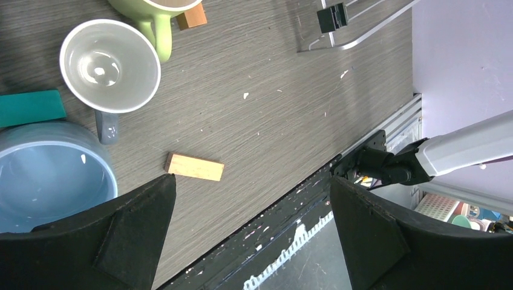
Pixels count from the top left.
Query: If someone named the wrong side of the wooden block seen at (182, 165) for the light blue cup from the camera's view, which side would the error say: left or right? Answer in JSON.
Result: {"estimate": "right"}
Query: From the camera's angle, does the wooden block seen at (182, 165) head right if it's pushed away from the light blue cup? Answer in JSON.
Result: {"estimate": "yes"}
